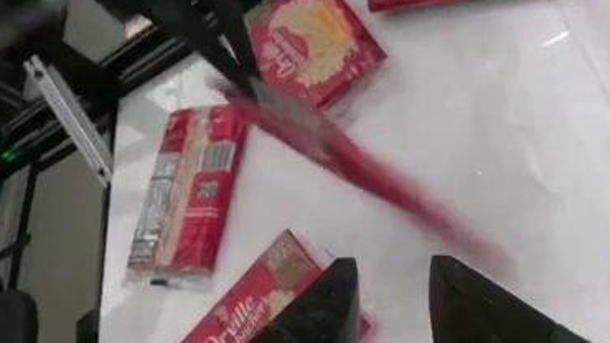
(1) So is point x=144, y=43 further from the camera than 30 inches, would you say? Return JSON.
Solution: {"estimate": false}
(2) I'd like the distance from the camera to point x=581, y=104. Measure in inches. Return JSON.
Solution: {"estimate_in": 12.8}
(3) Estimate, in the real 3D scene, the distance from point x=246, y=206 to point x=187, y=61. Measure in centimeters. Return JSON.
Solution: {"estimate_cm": 22.2}
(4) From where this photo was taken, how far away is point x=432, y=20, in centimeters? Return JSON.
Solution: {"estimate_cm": 42.3}
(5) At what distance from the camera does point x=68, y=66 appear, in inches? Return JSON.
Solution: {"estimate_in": 23.6}
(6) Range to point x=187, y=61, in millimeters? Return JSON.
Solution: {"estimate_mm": 595}
